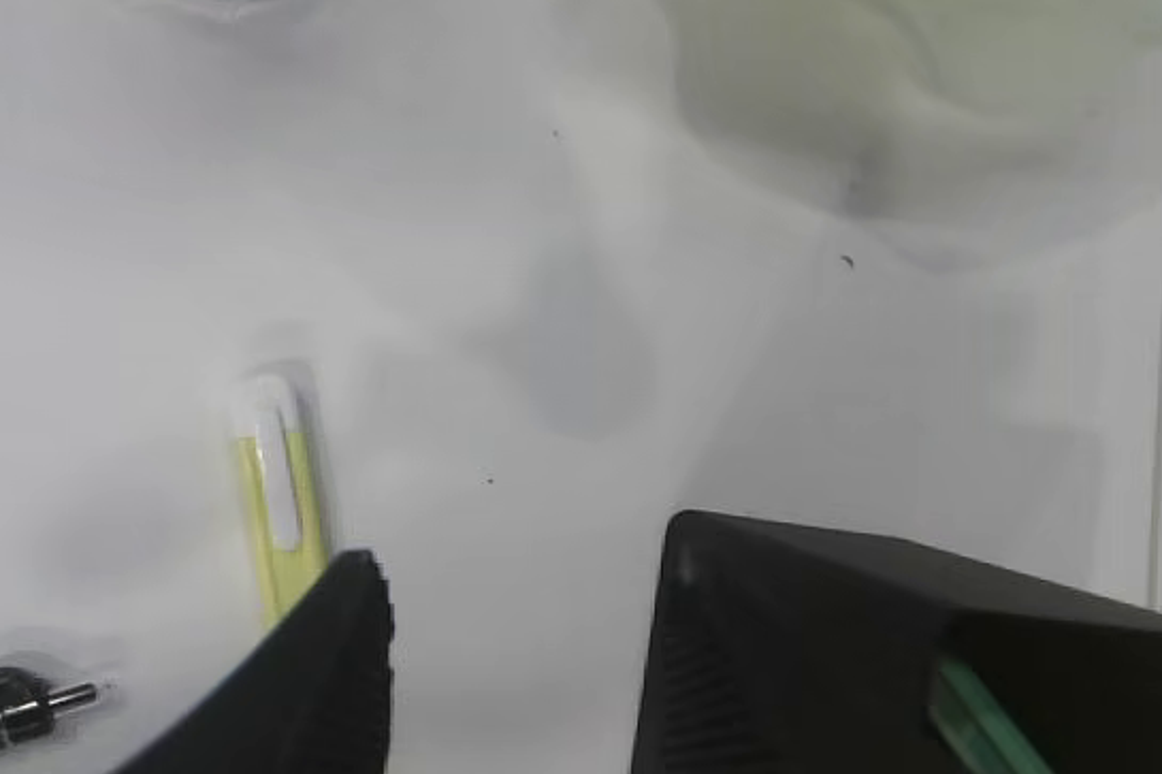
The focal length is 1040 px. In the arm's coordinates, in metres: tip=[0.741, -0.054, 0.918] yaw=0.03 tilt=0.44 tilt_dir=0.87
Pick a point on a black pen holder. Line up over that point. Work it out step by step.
Black pen holder: at (870, 721)
Where the gripper would land: (348, 418)
Error right in the picture ≈ 0.013 m
Error up in the picture ≈ 0.002 m
Picture right, in the arm's axes = (cos(yaw), sin(yaw)) = (cos(0.03), sin(0.03)) = (1.000, 0.030)
Picture up, in the arm's axes = (-sin(yaw), cos(yaw)) = (-0.030, 1.000)
Move = error right * picture right + error up * picture up = 0.013 * (1.000, 0.030) + 0.002 * (-0.030, 1.000) = (0.013, 0.002) m
Target = tip + move = (0.741, -0.054) + (0.013, 0.002) = (0.754, -0.052) m
Length of the move = sqrt(0.013^2 + 0.002^2) = 0.013 m
Lined up to begin with (within 0.02 m)? 0.013 < 0.02, so yes
